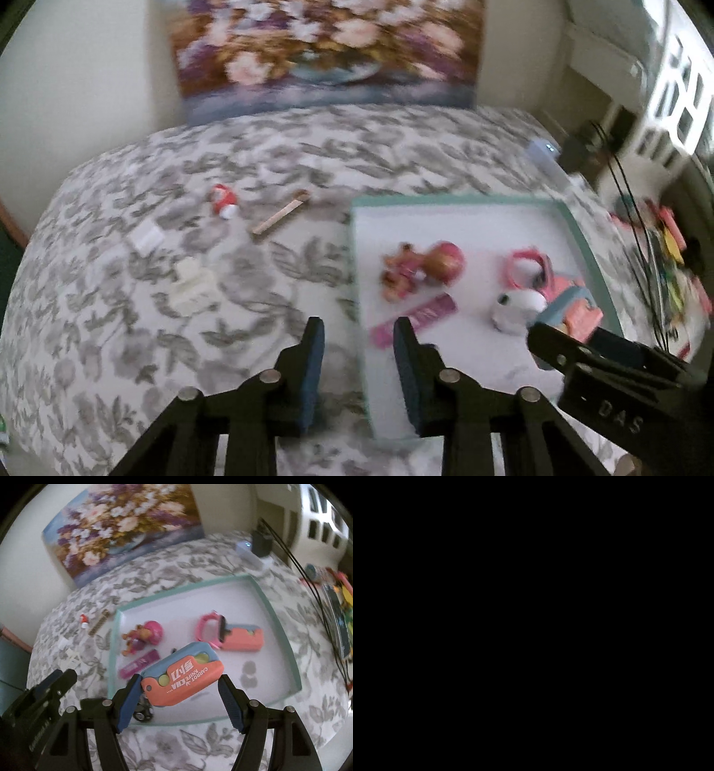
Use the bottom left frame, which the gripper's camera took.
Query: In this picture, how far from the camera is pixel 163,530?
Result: Roughly 360 millimetres from the viewpoint.
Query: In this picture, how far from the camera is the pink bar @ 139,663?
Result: Roughly 222 millimetres from the viewpoint.
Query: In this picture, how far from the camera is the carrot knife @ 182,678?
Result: Roughly 107 millimetres from the viewpoint.
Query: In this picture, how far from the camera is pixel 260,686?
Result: Roughly 167 millimetres from the viewpoint.
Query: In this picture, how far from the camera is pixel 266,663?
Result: Roughly 178 millimetres from the viewpoint.
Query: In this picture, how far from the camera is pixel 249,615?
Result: Roughly 219 millimetres from the viewpoint.
